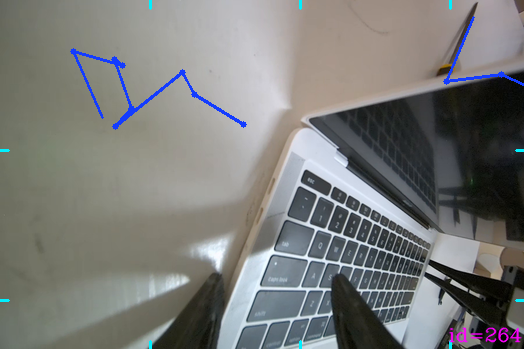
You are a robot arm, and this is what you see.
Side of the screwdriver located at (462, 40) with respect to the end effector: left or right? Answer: right
